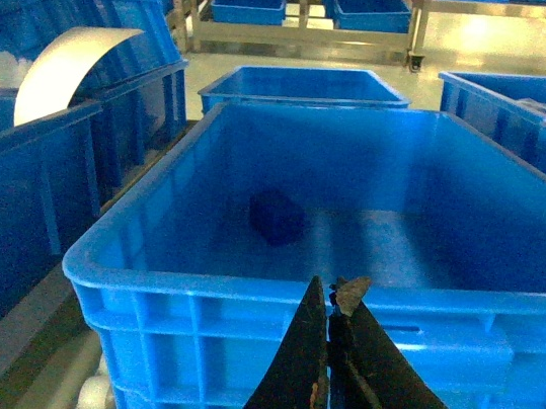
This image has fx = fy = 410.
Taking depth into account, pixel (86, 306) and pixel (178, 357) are 2.0 inches apart.
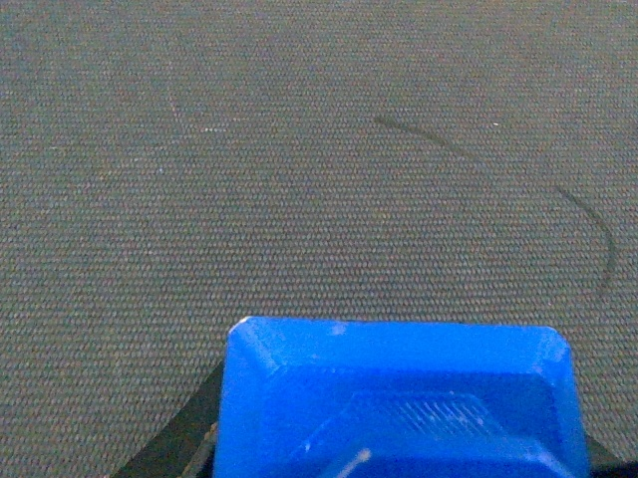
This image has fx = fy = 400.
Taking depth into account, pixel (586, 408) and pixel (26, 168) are 7.4 inches apart.
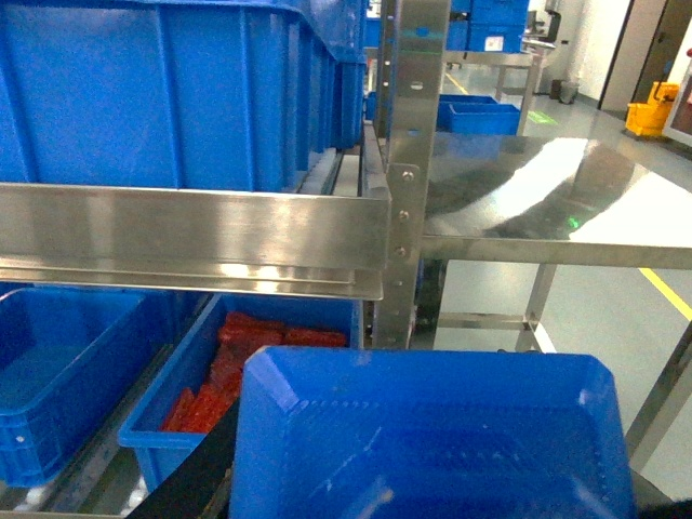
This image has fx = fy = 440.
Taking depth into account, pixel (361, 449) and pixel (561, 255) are 26.1 inches apart.
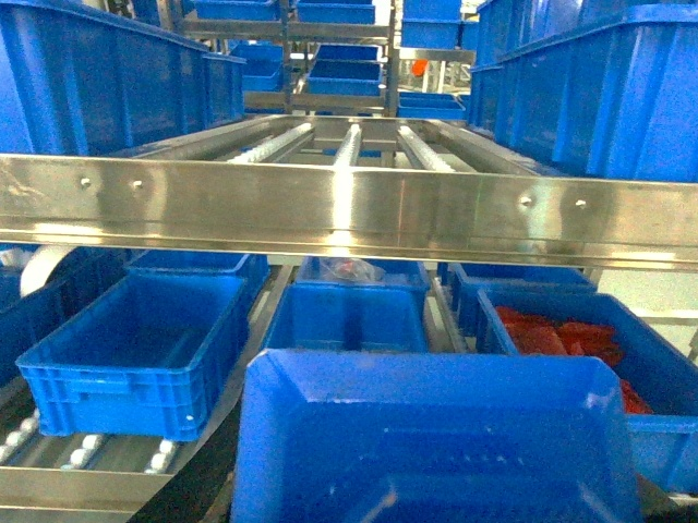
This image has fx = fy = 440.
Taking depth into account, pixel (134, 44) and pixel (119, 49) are 2.2 inches apart.
